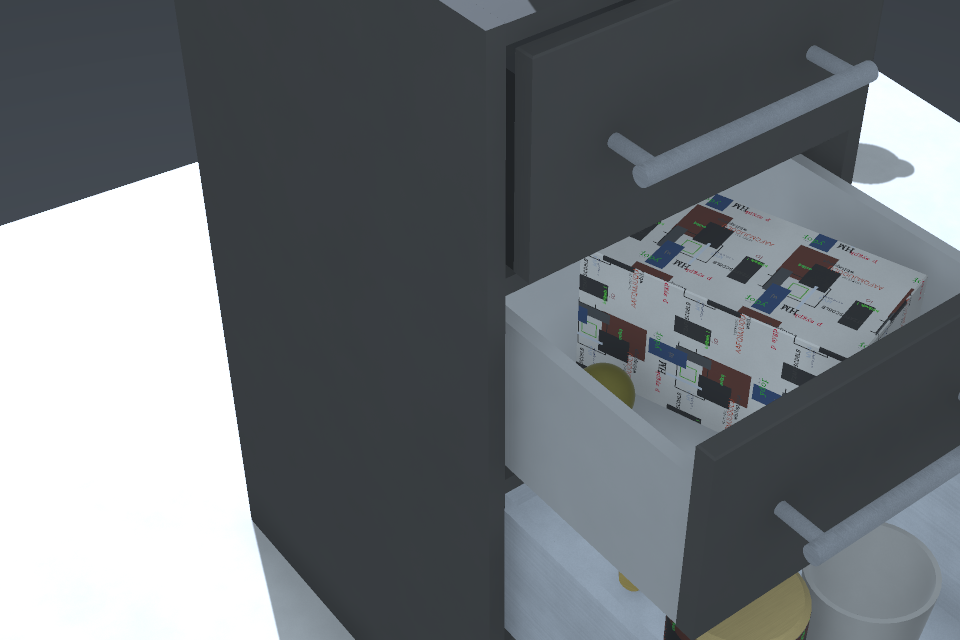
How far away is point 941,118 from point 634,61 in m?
1.021

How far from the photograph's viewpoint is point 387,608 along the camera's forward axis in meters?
1.035

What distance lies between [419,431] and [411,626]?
0.192 m

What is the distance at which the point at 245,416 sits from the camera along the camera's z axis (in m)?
1.118

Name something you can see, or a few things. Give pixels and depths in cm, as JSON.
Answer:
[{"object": "box", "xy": [734, 308], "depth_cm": 80.5}]

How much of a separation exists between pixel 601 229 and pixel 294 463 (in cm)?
39.4

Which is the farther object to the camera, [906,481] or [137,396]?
[137,396]

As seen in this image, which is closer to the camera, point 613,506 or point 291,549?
point 613,506

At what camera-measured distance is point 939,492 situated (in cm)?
90.0

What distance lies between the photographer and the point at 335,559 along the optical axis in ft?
3.549

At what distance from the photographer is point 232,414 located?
1297mm

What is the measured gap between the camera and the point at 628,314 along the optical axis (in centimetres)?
85.3

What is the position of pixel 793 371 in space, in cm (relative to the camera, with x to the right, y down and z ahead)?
(16.1, 2.6, 80.1)

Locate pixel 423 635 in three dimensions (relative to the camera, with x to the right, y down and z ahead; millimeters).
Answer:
(-36, 202, 1000)

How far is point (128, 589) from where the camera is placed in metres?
1.154

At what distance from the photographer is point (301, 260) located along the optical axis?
0.918 m

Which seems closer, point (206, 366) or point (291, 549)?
point (291, 549)

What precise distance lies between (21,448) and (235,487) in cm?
18.5
